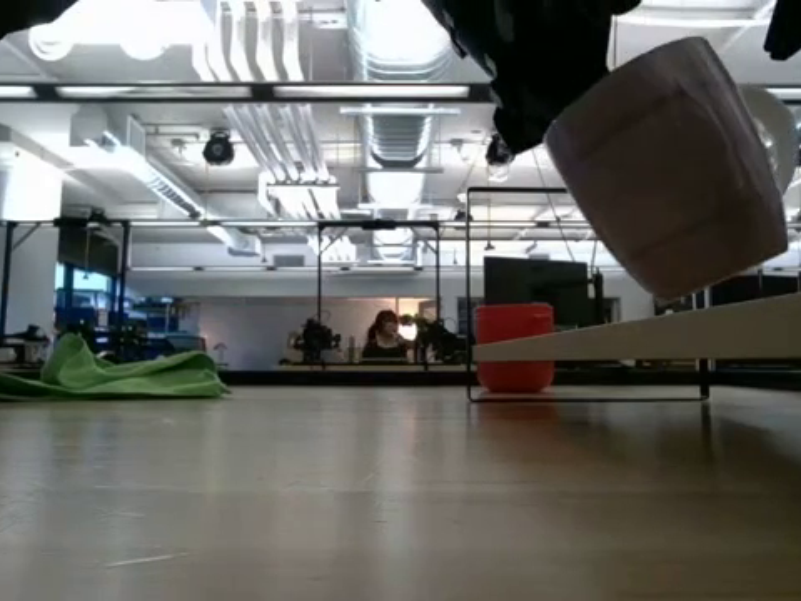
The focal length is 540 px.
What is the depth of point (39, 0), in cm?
39.4
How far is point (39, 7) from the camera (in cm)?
39.8
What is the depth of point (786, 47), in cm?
37.7
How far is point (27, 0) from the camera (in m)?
0.389
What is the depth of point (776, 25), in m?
0.368
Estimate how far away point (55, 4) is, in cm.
40.5
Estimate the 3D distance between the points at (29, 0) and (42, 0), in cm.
0.9
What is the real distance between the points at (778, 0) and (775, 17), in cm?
1.0
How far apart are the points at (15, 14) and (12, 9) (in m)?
0.005
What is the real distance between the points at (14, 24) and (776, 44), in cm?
53.7
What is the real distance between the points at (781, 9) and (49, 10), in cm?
51.8
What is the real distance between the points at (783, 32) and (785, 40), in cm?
0.6
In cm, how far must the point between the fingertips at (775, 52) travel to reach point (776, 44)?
1.0
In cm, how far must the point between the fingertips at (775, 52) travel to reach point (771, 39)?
1.1
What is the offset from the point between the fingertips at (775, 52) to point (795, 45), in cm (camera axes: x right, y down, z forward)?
1.1, -0.3, -0.4
